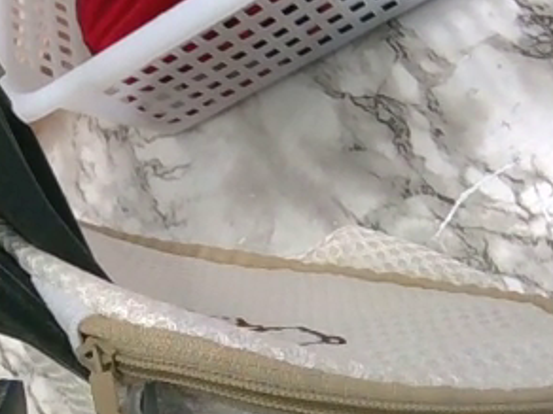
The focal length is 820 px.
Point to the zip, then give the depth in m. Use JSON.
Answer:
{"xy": [372, 382], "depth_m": 0.139}

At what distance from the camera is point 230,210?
409 mm

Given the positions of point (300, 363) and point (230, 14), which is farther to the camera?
point (230, 14)

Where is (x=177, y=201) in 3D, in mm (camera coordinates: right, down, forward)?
(-52, -3, 427)

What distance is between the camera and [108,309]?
0.15 metres

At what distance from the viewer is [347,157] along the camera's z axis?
0.39 m

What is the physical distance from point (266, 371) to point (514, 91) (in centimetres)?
25.8

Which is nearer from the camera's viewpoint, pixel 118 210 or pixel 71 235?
pixel 71 235

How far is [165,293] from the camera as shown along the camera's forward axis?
20.0 centimetres

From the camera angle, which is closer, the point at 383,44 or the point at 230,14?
the point at 230,14

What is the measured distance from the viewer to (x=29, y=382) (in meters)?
0.43

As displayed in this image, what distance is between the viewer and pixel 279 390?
0.14 meters

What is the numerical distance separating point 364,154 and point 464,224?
0.06 metres

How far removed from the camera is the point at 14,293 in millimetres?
160

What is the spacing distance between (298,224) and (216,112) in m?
0.08

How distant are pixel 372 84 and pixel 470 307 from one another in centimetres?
21.0

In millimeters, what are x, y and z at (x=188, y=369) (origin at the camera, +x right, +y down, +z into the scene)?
(-15, 28, 139)

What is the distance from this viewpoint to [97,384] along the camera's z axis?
0.14 metres
